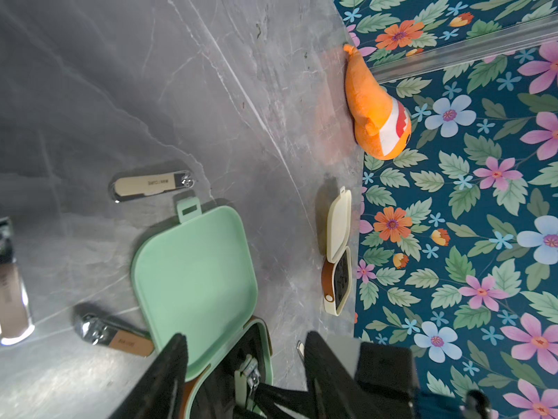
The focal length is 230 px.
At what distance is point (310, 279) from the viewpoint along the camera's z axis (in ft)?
1.278

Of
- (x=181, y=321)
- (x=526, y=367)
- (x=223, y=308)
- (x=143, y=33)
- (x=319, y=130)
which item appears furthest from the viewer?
(x=526, y=367)

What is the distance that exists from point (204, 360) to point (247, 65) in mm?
256

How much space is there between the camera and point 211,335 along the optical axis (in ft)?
0.667

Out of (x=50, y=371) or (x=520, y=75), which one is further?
(x=520, y=75)

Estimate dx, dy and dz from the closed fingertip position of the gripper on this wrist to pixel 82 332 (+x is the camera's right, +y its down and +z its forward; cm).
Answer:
(-9.9, 1.4, 2.4)

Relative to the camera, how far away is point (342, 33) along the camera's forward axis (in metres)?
0.462

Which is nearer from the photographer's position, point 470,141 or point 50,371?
point 50,371

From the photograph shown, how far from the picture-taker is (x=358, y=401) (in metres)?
0.064

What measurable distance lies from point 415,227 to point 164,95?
66.5 cm

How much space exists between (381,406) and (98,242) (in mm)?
167

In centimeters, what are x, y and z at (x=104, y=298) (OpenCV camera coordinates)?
(-10.5, 5.0, 12.8)

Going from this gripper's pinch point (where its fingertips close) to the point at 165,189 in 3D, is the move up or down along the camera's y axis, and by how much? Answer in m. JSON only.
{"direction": "up", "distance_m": 0.064}

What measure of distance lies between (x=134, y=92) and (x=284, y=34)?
0.218 meters

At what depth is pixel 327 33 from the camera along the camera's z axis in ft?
1.306

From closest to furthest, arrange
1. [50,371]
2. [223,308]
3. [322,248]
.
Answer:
[50,371]
[223,308]
[322,248]

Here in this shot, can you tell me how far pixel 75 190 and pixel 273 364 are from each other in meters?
0.291

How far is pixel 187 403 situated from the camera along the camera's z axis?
162mm

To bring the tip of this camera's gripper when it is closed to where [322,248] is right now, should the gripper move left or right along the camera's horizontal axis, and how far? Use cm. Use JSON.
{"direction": "right", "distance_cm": 8.6}

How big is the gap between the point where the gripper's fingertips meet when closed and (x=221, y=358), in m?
0.130

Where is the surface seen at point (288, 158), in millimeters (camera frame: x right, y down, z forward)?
(10, -62, 309)

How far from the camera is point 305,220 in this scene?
0.362 metres

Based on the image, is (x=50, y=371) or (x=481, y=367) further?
(x=481, y=367)

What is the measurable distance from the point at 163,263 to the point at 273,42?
25.1cm

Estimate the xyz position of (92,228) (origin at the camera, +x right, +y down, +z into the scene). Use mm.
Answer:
(-107, 11, 122)

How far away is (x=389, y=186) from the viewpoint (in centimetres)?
68.2

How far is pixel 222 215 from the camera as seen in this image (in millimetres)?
211
